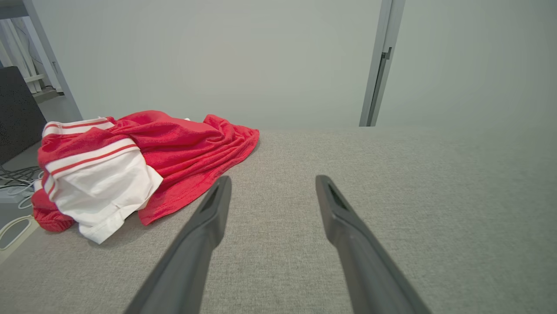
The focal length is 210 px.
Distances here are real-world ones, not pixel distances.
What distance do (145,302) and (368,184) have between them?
0.251 m

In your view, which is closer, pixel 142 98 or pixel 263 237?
pixel 263 237

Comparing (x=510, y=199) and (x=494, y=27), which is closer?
(x=510, y=199)

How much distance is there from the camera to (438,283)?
162mm

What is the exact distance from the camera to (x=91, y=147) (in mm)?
212

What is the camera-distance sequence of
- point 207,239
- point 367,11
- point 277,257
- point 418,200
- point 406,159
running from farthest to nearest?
point 367,11, point 406,159, point 418,200, point 277,257, point 207,239

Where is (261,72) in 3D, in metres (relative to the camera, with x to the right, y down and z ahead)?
(-0.038, -0.208, 0.551)

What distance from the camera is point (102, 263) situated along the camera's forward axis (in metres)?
0.189

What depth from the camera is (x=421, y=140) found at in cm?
34.1

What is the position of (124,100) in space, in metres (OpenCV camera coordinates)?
(-0.411, -0.141, 0.566)

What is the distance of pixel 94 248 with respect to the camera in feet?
0.662

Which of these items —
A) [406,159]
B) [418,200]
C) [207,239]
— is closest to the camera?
[207,239]

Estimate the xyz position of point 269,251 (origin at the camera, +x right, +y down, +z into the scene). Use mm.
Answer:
(-6, 90, 193)

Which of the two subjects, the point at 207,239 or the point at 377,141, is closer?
the point at 207,239

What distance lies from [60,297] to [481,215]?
401 mm

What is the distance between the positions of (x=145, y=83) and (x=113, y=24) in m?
0.143

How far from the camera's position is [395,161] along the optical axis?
0.294m

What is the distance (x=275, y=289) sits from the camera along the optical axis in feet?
0.549

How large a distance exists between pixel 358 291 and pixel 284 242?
14.7 cm

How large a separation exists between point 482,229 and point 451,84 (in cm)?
57.7

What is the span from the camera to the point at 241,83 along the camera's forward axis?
1.841ft

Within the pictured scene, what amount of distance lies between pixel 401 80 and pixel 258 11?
0.425 m

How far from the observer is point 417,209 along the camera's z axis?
22.2cm
